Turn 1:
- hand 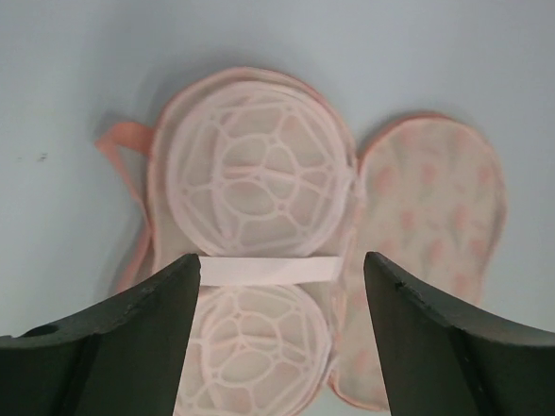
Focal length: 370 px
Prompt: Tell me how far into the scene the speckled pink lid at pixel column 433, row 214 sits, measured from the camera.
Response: 37.7 cm

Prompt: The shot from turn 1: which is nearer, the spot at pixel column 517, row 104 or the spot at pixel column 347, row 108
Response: the spot at pixel column 347, row 108

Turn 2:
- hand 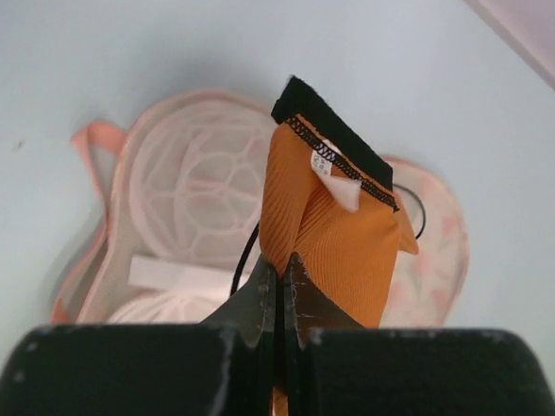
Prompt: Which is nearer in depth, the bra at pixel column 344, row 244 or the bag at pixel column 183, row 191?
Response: the bra

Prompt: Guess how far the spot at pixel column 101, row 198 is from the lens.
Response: 30.2 cm

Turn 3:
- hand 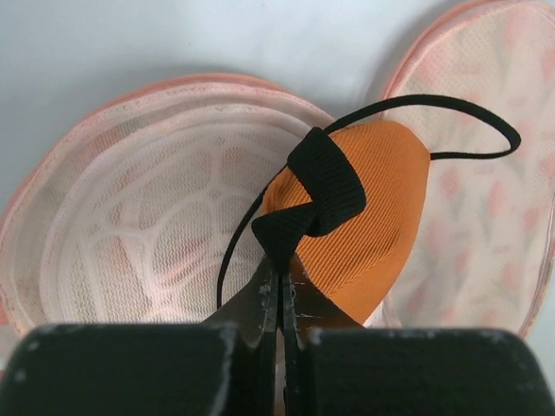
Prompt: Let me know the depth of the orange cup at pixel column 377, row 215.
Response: 16.2 cm

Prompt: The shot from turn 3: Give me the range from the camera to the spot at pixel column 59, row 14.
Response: 13.5 cm

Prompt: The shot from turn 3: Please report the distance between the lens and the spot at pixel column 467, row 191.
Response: 25.8 cm

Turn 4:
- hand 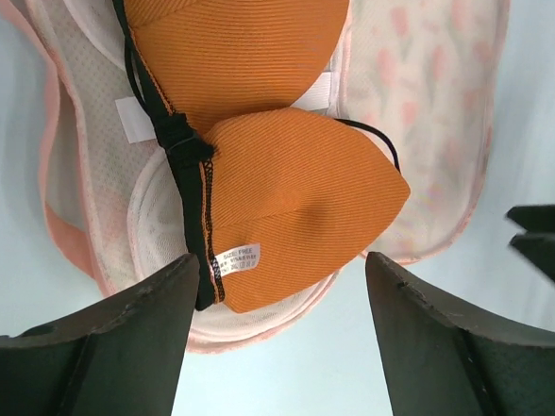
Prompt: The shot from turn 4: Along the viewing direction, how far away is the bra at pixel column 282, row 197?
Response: 20.3 cm

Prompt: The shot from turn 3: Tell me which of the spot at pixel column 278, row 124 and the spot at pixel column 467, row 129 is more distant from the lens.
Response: the spot at pixel column 467, row 129

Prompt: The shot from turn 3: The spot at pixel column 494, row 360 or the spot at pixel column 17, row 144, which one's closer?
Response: the spot at pixel column 494, row 360

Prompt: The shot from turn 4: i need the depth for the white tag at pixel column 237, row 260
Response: 20.3 cm

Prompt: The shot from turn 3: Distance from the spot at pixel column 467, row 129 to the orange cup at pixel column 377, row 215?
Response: 12.2 cm

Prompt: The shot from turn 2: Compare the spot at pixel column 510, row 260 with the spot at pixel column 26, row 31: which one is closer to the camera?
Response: the spot at pixel column 26, row 31

